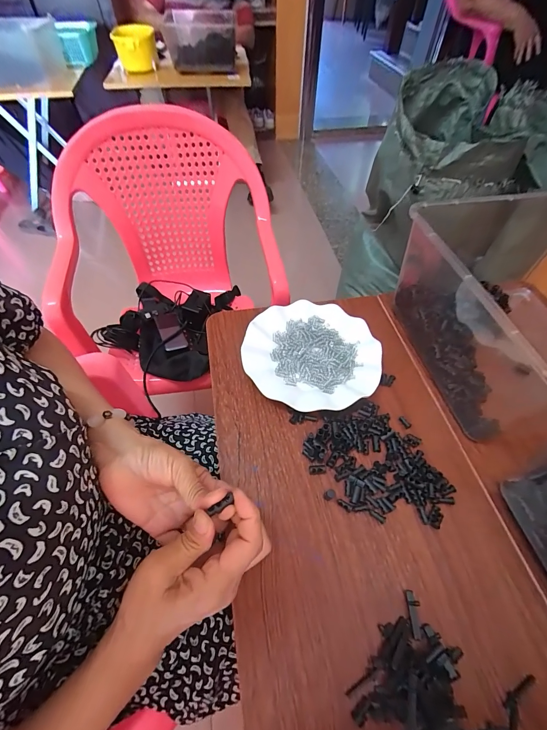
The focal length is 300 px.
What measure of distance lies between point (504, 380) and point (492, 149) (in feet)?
1.69

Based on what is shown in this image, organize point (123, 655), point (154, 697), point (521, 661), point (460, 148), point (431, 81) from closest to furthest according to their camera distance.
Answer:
point (123, 655) → point (521, 661) → point (154, 697) → point (460, 148) → point (431, 81)

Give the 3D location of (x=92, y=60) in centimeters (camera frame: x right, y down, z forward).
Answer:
(-84.0, -138.3, 153.4)

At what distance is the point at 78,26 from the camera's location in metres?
1.51

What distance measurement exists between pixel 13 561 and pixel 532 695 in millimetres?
395

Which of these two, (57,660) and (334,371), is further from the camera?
(334,371)

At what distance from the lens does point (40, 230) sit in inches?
58.29

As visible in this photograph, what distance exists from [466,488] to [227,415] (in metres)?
0.29

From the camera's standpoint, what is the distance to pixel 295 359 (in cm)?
42.2

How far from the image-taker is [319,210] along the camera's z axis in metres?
1.73

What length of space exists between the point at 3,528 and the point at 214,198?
758 millimetres

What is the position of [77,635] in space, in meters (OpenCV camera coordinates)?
(-0.186, 0.258, 0.257)

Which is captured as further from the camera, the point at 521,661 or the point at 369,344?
the point at 369,344

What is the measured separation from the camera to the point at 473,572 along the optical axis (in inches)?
11.03

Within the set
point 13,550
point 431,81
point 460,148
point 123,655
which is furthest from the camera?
point 431,81

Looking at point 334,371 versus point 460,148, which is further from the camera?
point 460,148

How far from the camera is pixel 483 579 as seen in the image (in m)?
0.28

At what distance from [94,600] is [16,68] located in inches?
73.42

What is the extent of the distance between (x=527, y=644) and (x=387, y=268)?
3.039ft

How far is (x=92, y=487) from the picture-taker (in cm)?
22.9

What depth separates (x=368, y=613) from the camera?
0.834ft

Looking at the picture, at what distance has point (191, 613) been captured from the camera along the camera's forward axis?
0.19 meters

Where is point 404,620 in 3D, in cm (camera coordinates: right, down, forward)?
(11.7, 23.3, 25.0)
